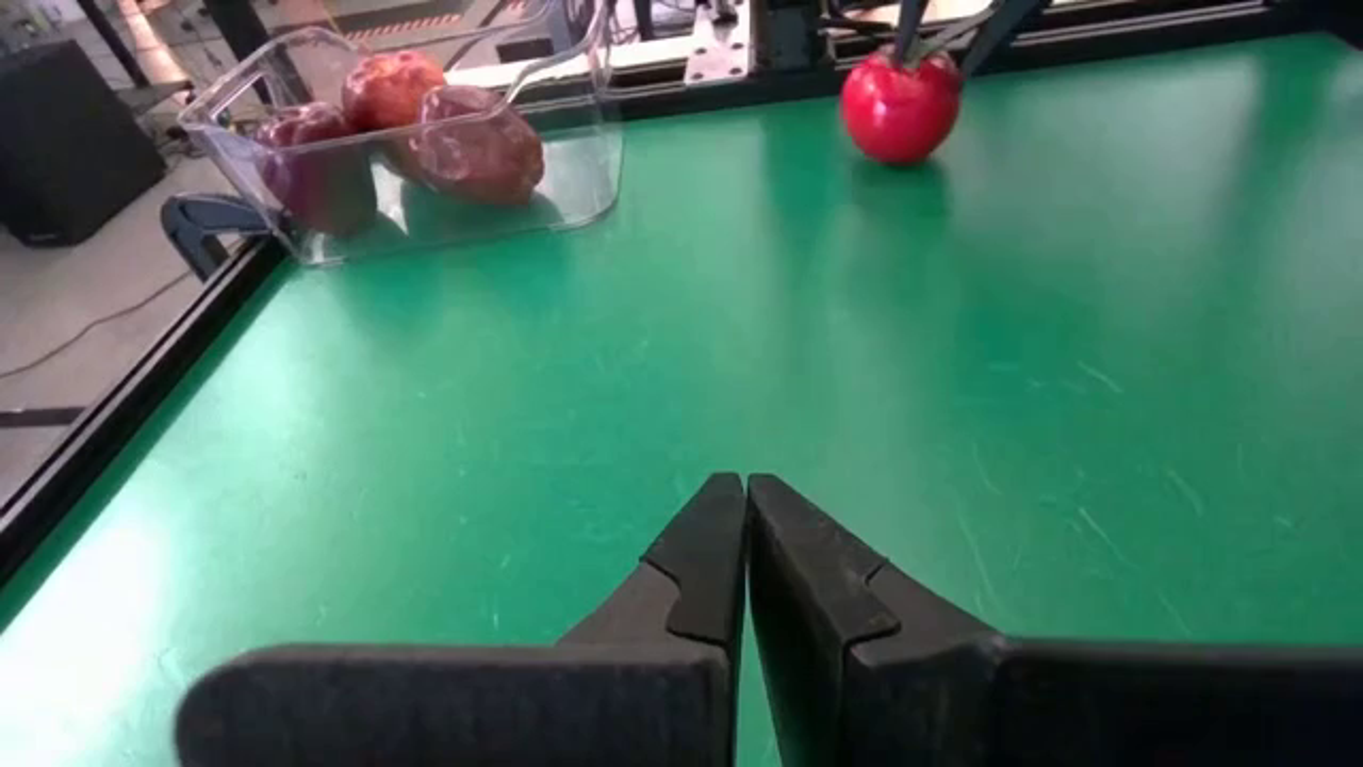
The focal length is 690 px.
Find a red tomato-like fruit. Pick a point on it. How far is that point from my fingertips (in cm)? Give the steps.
Where the fingertips would meet: at (749, 510), depth: about 11.0 cm
Red tomato-like fruit: at (901, 103), depth: about 39.3 cm
Ahead = object depth - fingertip depth = 39.3 - 11.0 = 28.3 cm
Right of the fingertips: about 11.3 cm
Down from the fingertips: about -18.3 cm
Distance = sqrt(ahead^2 + right^2 + down^2) = sqrt(28.3^2 + 11.3^2 + (-18.3)^2) = 35.5 cm
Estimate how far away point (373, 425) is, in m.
0.344
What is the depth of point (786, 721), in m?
0.081
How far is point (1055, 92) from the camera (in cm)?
46.4
